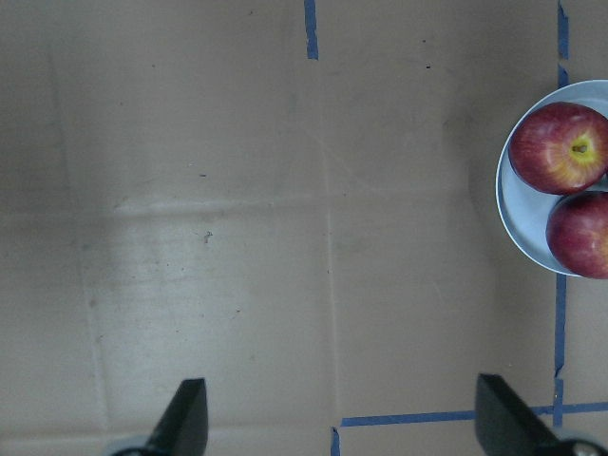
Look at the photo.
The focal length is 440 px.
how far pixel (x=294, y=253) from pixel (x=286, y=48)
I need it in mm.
197 millimeters.
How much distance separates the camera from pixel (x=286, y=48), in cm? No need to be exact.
41 centimeters.
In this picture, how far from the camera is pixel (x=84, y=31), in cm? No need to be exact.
41 centimeters.
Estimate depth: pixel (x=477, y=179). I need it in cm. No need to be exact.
43 centimeters.
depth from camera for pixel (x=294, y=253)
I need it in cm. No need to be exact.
44 centimeters.
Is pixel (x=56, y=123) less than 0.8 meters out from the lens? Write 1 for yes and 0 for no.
1
